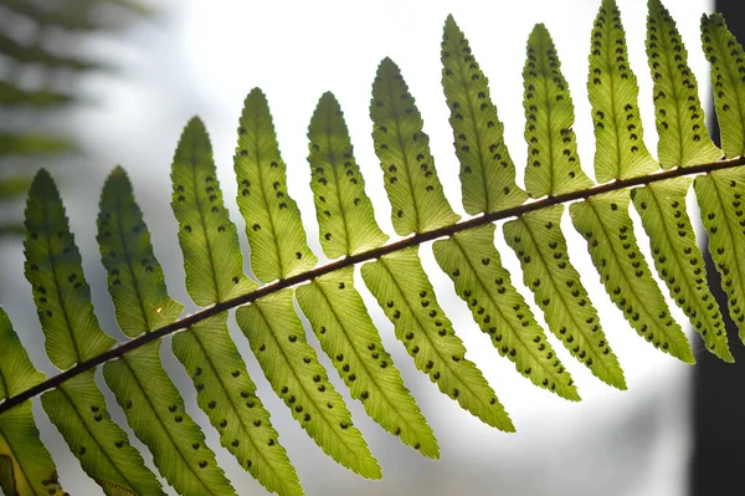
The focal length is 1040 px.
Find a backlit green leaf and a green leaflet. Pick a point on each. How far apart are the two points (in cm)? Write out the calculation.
Backlit green leaf: pixel (58, 279), depth ≈ 20.5 cm
Green leaflet: pixel (476, 129), depth ≈ 22.2 cm
Difference across the image ≈ 8.9 cm
Depth difference = 22.2 − 20.5 = 1.7 cm
Straight-line distance = √(difference across the image² + depth difference²) = √(8.9² + 1.7²) = 9.1 cm
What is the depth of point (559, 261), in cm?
22.6
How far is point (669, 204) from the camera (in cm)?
22.8
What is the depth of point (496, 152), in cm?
22.3
